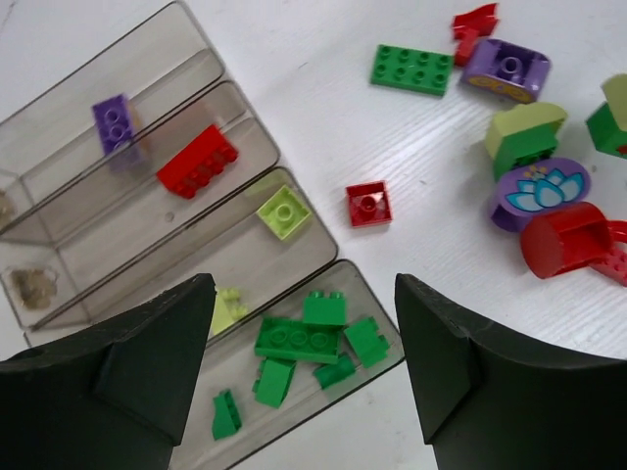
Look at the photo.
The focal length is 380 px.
<question>Is the green lego at x=406, y=69 currently to the left of your hand?</question>
<answer>No.</answer>
<question>Must the yellow-green lego at x=521, y=117 travel right to line up horizontally with the gripper, which stays where it is?</question>
<answer>No.</answer>
